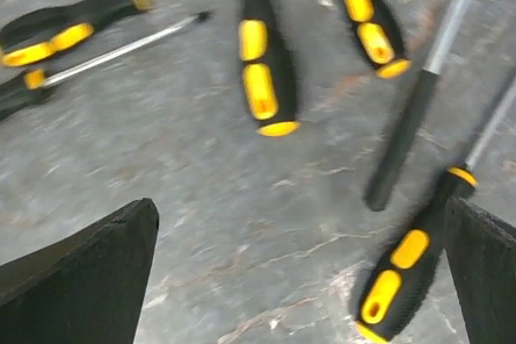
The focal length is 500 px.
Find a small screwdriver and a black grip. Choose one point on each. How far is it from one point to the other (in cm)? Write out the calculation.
Small screwdriver: at (51, 28), depth ~ 26.5 cm
Black grip: at (386, 173), depth ~ 27.7 cm
Offset in the image plane ~ 19.6 cm
Depth offset = 27.7 - 26.5 = 1.2 cm
Total distance = sqrt(offset in the image plane**2 + depth offset**2) = sqrt(19.6**2 + 1.2**2) = 19.6 cm
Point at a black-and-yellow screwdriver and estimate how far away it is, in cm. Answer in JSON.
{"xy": [399, 278], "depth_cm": 25.6}
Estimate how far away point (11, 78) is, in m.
0.28
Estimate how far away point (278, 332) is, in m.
0.28
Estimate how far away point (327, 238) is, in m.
0.28
